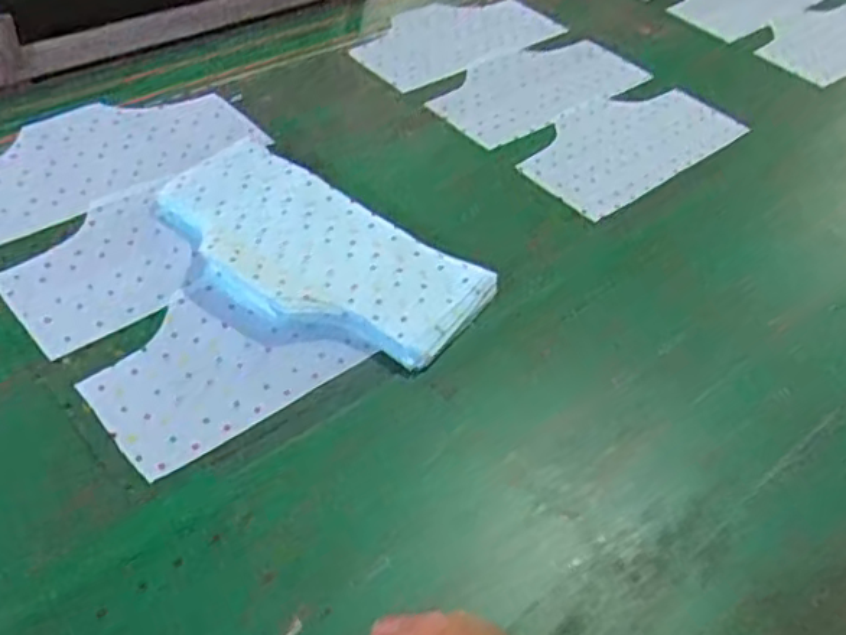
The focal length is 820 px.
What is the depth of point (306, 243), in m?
0.776
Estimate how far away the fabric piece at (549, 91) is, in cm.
109.2
